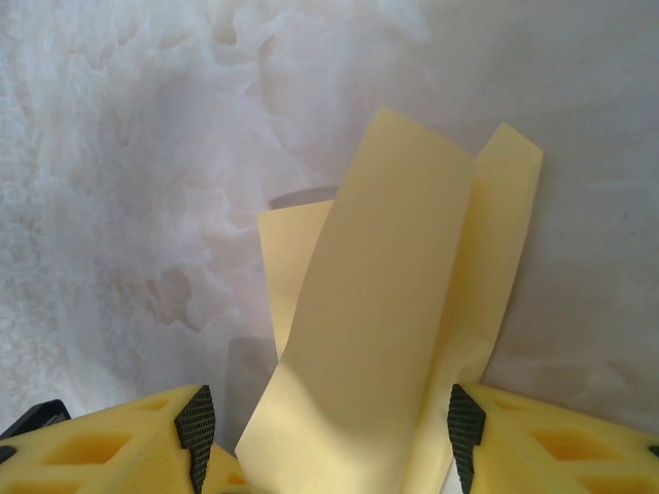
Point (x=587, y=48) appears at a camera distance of 7 centimeters.
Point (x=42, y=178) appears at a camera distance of 28 centimeters.
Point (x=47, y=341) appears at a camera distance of 32 centimeters.
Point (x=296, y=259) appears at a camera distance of 12 centimeters.
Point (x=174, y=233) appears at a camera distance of 17 centimeters.
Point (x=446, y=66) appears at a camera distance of 9 centimeters.
